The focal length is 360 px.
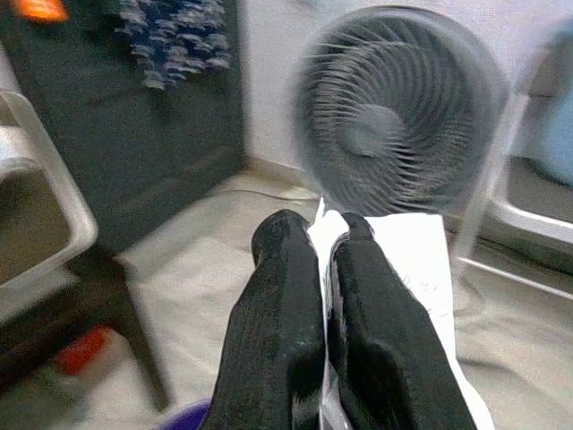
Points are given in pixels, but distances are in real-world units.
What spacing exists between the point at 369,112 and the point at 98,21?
78.6 centimetres

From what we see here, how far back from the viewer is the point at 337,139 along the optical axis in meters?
0.481

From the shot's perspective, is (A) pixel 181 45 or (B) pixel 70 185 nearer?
(B) pixel 70 185

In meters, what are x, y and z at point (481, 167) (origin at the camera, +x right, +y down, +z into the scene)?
(0.214, -0.050, 0.403)

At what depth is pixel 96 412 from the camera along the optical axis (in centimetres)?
81.3

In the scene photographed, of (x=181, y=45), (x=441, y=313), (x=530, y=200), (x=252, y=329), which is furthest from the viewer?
(x=181, y=45)

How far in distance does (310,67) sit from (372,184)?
0.165 metres

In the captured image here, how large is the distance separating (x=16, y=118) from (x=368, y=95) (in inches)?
15.98

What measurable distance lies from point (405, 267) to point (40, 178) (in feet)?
1.471

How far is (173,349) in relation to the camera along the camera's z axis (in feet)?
2.963

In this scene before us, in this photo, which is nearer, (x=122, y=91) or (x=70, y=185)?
(x=70, y=185)

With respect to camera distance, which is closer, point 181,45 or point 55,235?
point 55,235

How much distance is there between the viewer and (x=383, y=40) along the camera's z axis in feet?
1.349

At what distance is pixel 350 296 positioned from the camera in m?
0.067

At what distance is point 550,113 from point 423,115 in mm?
697

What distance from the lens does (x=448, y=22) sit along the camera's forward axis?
1.255 ft

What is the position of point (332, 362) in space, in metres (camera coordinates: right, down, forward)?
(0.009, 0.029, 0.071)

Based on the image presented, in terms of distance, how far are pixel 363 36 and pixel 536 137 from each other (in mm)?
784

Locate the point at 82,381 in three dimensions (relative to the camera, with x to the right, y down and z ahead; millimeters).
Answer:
(-480, 395, 856)

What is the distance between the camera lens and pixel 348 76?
17.44 inches

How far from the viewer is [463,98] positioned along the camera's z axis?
39.9cm

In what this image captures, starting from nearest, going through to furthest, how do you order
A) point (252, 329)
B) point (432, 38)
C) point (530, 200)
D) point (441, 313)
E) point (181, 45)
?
point (252, 329) → point (441, 313) → point (432, 38) → point (530, 200) → point (181, 45)

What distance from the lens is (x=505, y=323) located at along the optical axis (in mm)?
962
